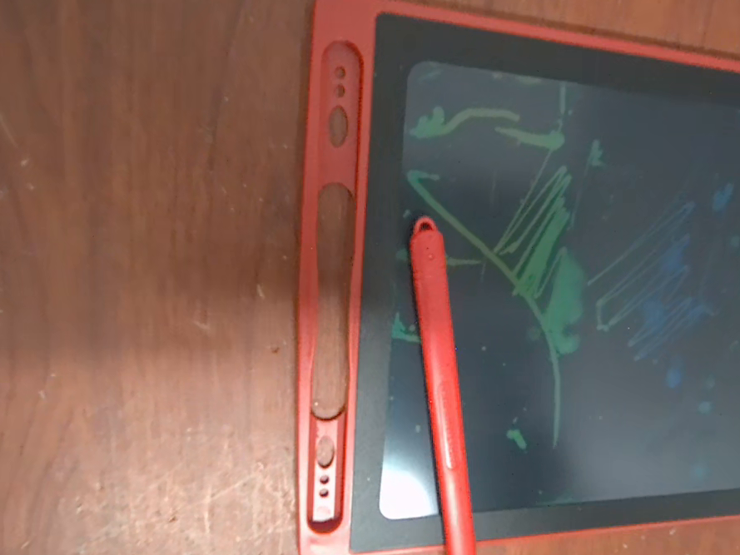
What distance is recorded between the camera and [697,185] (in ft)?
0.546

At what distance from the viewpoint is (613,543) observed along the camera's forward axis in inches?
7.25

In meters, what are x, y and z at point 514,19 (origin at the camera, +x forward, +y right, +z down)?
(0.152, 0.039, -0.063)

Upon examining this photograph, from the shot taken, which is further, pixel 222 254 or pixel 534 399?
pixel 534 399

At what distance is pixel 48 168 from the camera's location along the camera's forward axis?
0.138 metres

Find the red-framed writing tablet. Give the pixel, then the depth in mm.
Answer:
(661,292), 170 mm

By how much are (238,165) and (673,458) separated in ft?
0.539

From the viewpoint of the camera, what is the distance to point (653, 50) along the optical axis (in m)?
0.156

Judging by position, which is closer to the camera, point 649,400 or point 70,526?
point 70,526

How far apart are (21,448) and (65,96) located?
0.268 ft

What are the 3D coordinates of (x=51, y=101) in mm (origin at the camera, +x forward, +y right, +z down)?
(136, -71, -36)

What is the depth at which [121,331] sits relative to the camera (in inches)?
5.74

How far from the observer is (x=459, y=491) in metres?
0.158

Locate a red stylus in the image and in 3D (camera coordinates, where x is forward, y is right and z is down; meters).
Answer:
(440, 404), at (0.154, 0.020, 0.034)

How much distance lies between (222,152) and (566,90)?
9.2cm

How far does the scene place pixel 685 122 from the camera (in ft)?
0.533

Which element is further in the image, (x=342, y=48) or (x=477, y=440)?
(x=477, y=440)

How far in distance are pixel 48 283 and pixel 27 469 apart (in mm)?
46

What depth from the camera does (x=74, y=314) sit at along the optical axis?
0.143m
